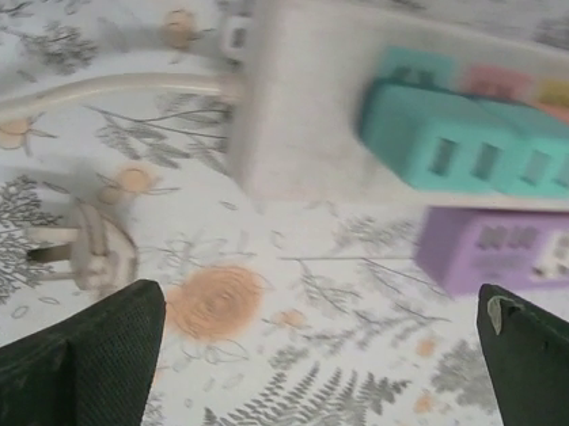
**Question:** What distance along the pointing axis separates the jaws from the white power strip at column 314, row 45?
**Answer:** It's 8.6 centimetres.

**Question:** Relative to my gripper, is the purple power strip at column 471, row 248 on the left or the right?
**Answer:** Hmm, right.

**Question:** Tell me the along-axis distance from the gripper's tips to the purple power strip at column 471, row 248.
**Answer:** 8.6 centimetres forward.

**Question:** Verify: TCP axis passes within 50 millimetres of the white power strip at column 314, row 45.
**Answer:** yes

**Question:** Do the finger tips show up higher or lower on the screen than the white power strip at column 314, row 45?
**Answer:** The finger tips are lower in the camera image.

